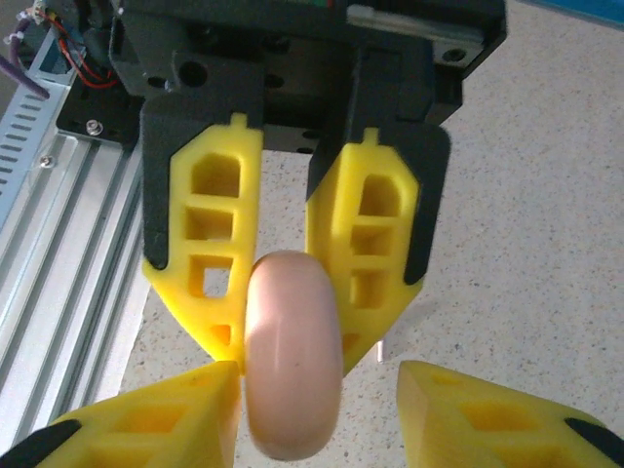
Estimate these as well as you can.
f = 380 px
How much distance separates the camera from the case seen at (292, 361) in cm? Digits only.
7.4
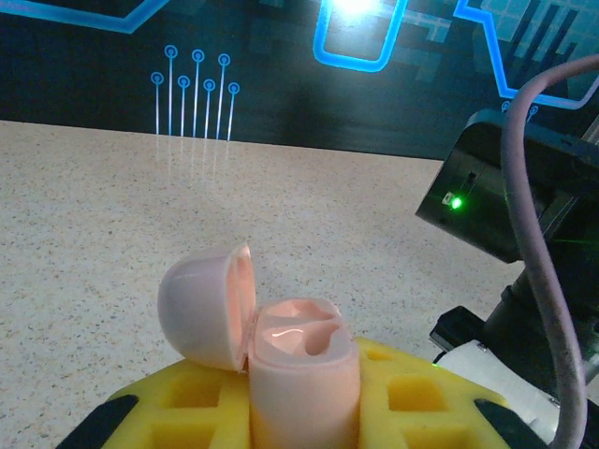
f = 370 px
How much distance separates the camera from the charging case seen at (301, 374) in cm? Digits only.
5.6
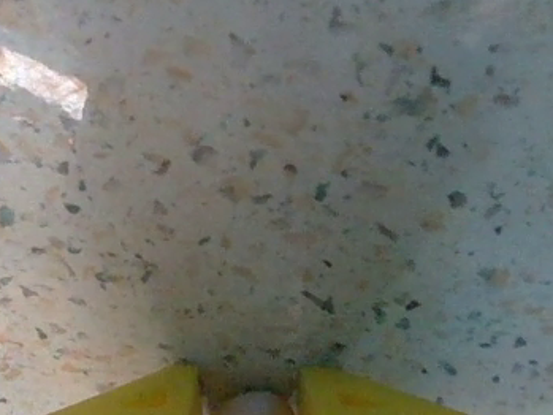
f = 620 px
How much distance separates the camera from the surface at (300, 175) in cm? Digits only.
7.2
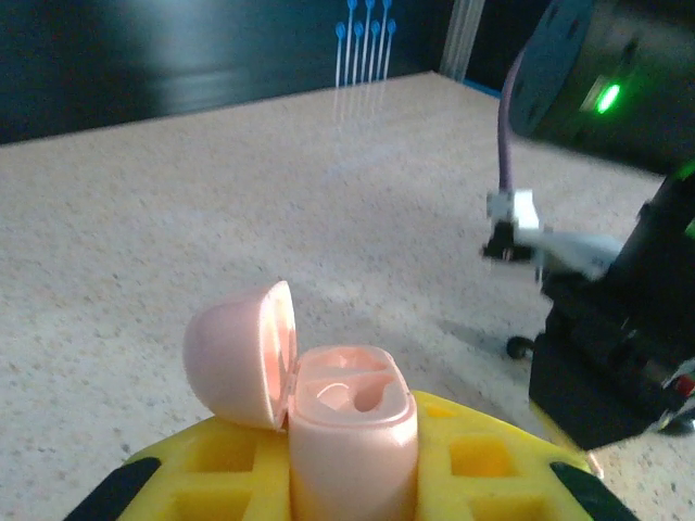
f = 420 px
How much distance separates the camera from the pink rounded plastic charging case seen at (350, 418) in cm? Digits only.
5.9
